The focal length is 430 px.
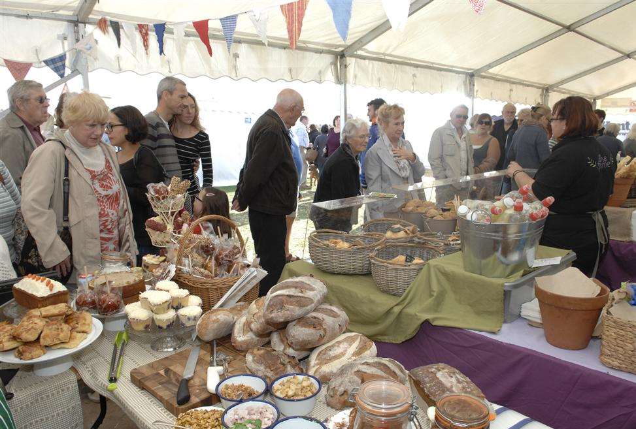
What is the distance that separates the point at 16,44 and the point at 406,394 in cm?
544

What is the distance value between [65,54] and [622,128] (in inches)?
707

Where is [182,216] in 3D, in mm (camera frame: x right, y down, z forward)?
(-762, 11, 2393)

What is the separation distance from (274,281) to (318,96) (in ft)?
41.8

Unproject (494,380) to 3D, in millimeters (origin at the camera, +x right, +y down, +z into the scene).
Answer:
(762, 717, 1843)

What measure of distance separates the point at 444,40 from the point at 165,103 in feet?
19.4

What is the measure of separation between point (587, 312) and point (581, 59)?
434 inches

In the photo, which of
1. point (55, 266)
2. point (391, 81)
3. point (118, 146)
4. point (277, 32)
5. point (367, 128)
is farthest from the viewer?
point (391, 81)

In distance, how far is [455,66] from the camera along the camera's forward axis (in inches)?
360

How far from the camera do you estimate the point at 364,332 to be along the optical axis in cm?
226

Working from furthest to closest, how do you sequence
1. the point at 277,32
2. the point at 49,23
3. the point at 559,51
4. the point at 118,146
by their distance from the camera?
the point at 559,51 > the point at 277,32 > the point at 49,23 > the point at 118,146

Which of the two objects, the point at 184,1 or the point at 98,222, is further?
the point at 184,1

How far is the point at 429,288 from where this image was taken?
209 cm

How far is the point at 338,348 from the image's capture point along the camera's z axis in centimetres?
141

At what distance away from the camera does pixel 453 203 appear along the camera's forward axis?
322cm

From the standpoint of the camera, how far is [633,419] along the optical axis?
1506 mm

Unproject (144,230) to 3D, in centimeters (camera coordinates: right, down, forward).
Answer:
(-130, 12, 319)

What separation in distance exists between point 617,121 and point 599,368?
54.3ft

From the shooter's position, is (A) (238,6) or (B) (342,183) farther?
(A) (238,6)

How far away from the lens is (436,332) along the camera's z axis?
2027 mm

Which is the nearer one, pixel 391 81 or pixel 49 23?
pixel 49 23

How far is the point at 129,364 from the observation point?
152cm

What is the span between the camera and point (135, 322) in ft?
5.21
